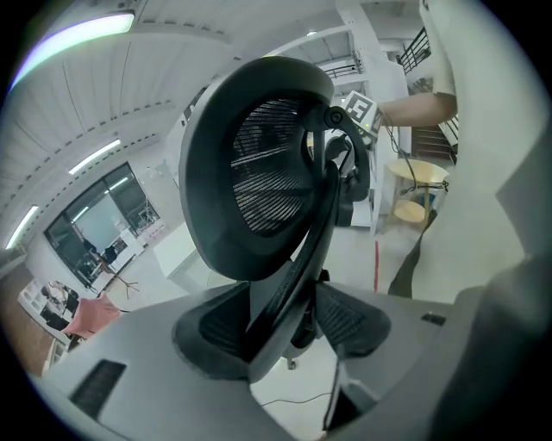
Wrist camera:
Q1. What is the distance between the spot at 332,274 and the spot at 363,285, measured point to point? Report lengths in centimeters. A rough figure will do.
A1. About 30 centimeters apart.

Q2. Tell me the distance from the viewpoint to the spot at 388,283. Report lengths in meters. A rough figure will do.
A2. 0.85 meters or so.

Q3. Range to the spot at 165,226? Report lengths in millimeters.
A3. About 3438 millimeters from the camera.

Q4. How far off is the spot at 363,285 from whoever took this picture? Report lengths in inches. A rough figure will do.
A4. Depth: 37 inches.

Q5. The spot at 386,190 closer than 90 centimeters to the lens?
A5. no

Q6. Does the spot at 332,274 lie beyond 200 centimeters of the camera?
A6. no

